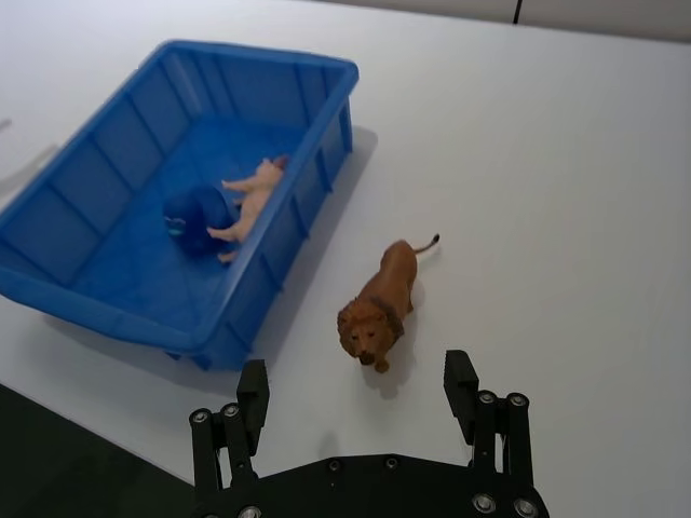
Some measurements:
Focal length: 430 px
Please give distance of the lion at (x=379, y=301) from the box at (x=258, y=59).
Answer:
~229mm
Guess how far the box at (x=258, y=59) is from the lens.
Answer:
~335mm
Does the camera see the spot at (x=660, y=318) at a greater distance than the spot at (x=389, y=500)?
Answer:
yes
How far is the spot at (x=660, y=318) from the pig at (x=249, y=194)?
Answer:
~281mm
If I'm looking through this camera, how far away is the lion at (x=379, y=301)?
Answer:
~221mm
